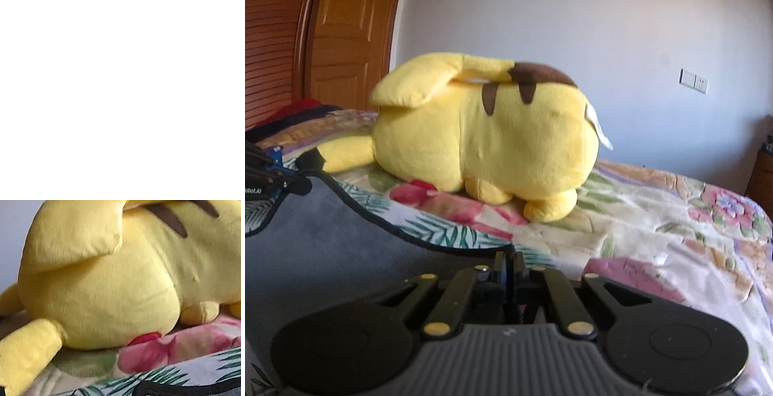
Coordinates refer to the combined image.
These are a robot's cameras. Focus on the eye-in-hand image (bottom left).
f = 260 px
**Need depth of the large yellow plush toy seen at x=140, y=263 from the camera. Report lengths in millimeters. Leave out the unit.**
306

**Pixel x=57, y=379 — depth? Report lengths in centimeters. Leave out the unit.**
27.9

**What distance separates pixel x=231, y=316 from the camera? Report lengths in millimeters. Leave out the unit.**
367

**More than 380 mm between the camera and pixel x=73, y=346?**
No

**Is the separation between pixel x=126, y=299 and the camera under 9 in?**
No

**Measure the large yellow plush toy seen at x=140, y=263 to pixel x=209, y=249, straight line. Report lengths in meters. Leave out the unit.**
0.099

